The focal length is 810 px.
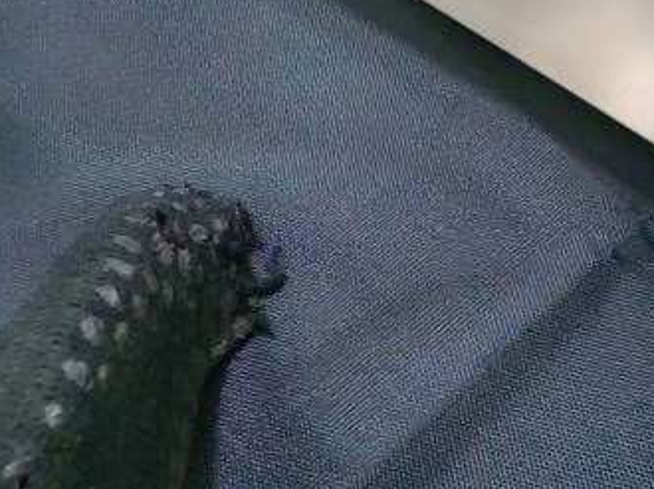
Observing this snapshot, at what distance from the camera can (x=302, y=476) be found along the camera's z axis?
96mm

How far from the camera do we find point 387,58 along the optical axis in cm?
11.5

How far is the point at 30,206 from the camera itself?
112mm

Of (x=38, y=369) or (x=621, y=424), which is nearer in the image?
(x=38, y=369)

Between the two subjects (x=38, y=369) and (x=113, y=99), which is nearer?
(x=38, y=369)

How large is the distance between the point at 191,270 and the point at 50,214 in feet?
0.12

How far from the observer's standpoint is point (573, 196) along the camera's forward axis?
0.10 meters

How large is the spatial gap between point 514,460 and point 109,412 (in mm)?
49

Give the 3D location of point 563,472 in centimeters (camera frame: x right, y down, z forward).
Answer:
(2.8, 2.7, 9.4)

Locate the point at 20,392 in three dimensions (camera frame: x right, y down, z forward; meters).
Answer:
(-0.024, 0.011, 0.066)

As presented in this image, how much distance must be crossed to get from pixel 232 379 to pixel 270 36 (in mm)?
51

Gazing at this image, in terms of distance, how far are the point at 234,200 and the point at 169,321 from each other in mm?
32

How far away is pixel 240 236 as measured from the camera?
100 millimetres

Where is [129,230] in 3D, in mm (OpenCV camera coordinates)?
(-20, -1, 85)

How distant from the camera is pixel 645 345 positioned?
9.8 cm

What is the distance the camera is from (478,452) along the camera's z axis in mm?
94

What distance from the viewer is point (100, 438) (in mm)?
66

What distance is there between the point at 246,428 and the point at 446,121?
48 mm

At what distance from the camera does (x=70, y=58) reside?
0.403ft

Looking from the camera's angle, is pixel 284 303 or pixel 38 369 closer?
pixel 38 369
